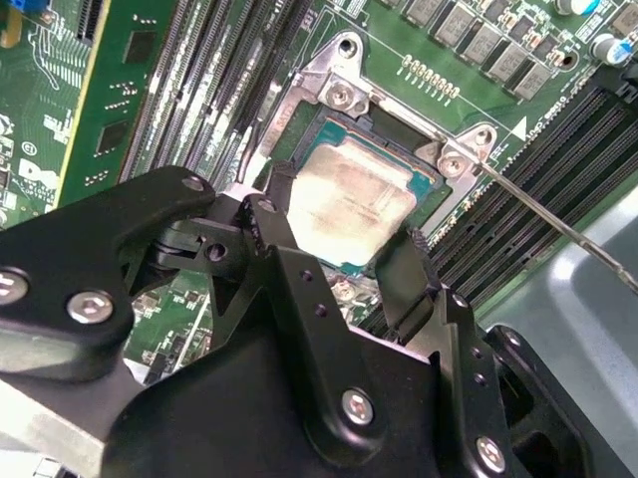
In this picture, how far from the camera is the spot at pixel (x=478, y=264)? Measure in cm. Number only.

16.7

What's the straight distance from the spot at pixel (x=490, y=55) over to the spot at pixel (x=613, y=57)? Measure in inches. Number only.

1.4

